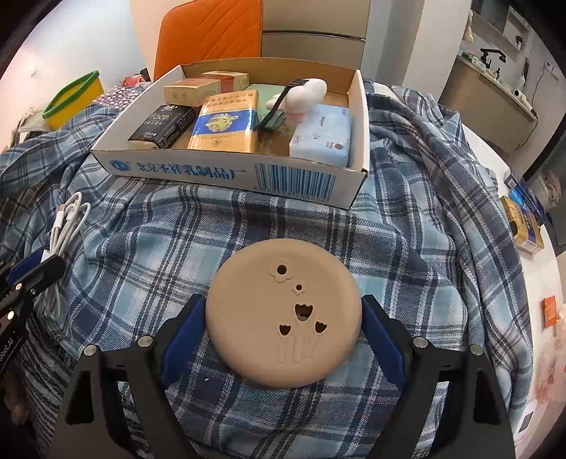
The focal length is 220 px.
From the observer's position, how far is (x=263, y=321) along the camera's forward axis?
3.93 inches

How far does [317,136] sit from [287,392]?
167 mm

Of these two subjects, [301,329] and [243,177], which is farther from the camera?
[243,177]

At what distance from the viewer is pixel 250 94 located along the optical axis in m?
0.16

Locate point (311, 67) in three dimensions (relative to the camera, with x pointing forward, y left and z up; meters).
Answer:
(0.198, -0.034, 0.204)

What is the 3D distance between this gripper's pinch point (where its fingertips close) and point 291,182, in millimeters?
72

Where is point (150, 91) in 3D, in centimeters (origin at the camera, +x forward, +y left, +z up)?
(18.1, 16.0, 17.8)

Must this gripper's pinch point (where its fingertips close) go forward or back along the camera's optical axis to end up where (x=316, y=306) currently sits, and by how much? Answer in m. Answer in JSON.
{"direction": "back", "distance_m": 0.026}

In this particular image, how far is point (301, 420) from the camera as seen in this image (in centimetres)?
8.5

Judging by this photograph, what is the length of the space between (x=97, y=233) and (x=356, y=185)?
189mm

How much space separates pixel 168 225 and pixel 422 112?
0.33 metres

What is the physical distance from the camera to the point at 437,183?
149 millimetres

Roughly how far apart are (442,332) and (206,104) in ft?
0.84

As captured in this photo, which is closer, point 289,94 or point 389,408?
point 389,408

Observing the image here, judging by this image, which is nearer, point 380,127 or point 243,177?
point 243,177

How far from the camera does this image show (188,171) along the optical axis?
142 mm

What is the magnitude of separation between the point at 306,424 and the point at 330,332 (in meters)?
0.06

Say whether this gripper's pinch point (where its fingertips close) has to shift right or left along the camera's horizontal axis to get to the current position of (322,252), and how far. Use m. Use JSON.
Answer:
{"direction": "right", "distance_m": 0.020}

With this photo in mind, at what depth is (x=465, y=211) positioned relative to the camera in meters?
0.12

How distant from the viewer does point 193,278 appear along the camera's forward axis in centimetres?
12.5

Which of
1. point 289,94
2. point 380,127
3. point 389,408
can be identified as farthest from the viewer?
point 380,127

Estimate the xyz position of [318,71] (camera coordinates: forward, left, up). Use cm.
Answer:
(20.1, -4.3, 20.0)

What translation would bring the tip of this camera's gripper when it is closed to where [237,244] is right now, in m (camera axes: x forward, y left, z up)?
(0.007, 0.030, 0.033)

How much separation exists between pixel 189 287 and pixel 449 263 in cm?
17.9

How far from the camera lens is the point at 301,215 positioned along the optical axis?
0.13m

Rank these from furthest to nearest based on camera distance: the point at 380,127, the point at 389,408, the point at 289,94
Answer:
the point at 380,127
the point at 289,94
the point at 389,408

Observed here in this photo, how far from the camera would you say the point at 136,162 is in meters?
0.14
